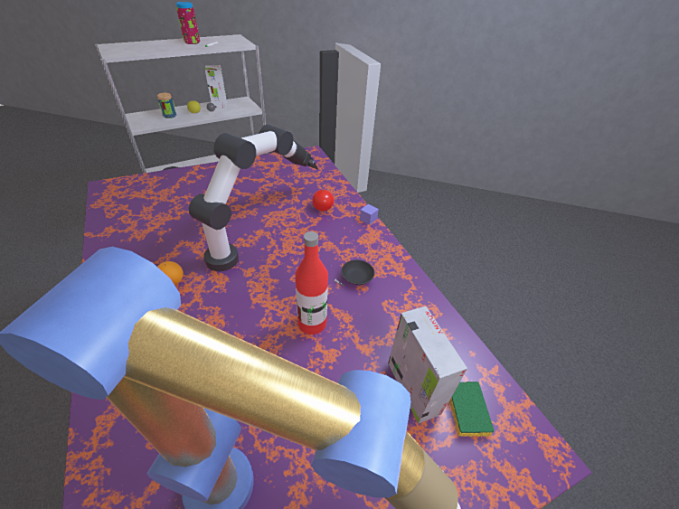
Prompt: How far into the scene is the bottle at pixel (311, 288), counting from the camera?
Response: 806 mm

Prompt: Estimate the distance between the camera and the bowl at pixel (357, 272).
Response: 1092 mm

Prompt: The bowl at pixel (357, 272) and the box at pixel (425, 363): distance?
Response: 452 mm

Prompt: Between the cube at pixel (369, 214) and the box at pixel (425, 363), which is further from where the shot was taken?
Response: the cube

